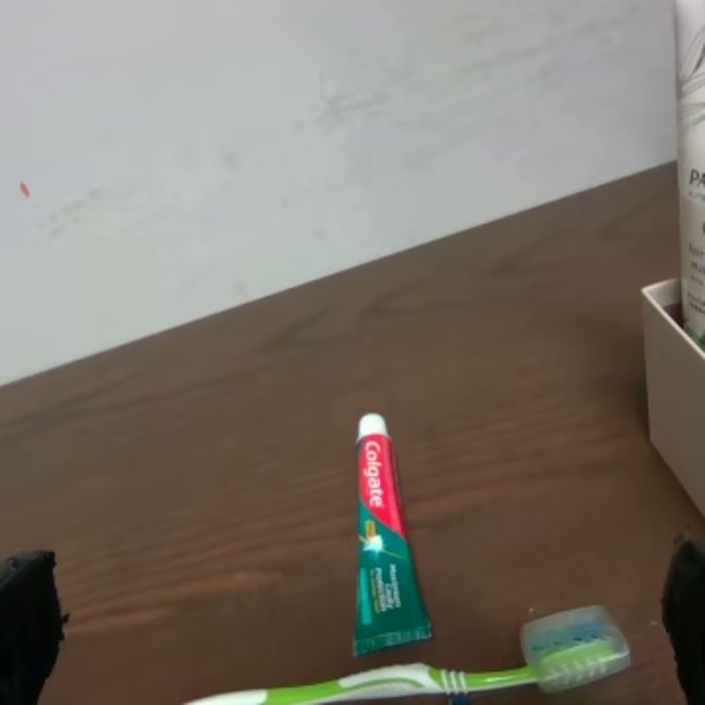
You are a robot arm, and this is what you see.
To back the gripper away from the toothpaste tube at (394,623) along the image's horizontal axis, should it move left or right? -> left
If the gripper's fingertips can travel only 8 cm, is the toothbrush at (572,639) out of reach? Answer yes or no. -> yes
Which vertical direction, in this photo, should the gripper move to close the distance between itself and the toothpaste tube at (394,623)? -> down
